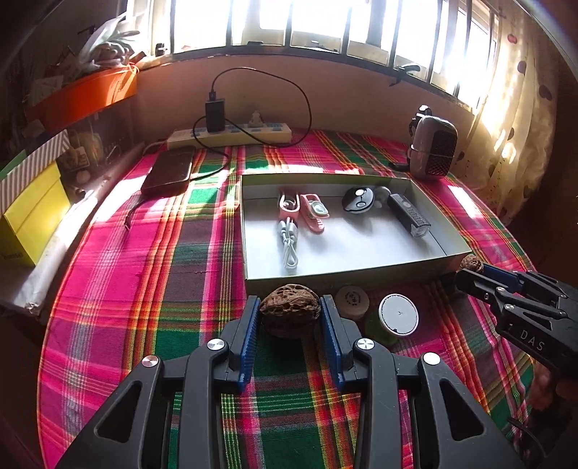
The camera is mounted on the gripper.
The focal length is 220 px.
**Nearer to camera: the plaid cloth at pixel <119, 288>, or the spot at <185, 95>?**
plaid cloth at pixel <119, 288>

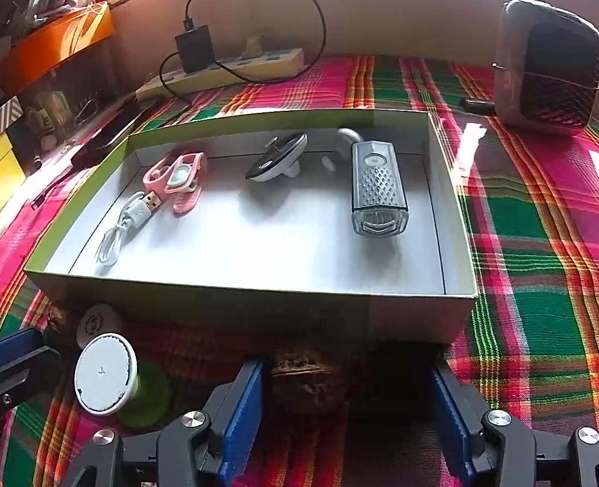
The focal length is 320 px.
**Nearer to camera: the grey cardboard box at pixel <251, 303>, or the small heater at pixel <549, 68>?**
grey cardboard box

